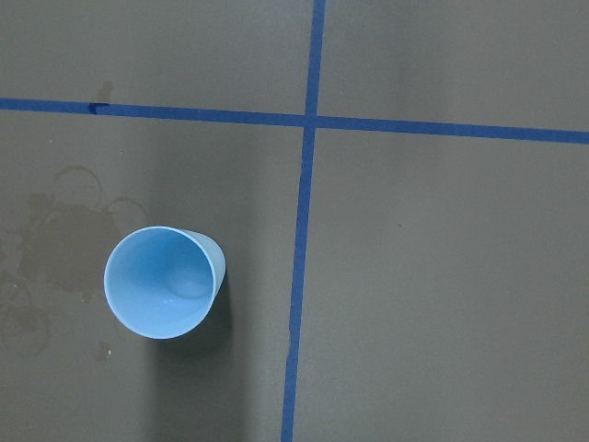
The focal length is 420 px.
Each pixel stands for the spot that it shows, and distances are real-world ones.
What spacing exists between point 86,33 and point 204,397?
33.3 cm

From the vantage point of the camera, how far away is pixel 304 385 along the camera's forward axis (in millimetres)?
370

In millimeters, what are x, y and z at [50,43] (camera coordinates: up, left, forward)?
(152, 212, 366)

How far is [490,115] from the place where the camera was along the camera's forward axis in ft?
1.161

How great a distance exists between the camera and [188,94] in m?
0.363

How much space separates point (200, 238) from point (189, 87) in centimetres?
13.4

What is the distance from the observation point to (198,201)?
1.205ft

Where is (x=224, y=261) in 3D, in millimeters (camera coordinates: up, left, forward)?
(-35, 60, 361)

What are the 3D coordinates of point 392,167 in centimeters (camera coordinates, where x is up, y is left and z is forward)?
(4.4, -8.3, 35.9)

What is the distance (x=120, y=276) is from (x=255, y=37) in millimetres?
223

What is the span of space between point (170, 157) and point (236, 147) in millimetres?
58

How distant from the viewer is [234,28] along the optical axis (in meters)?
0.360

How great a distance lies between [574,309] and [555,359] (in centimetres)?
4.5

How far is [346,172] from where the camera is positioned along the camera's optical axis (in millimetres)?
361

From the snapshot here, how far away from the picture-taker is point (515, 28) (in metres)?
0.350

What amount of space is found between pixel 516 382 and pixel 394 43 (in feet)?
1.003

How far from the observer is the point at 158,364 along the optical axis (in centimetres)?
37.6

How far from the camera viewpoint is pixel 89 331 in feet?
1.235
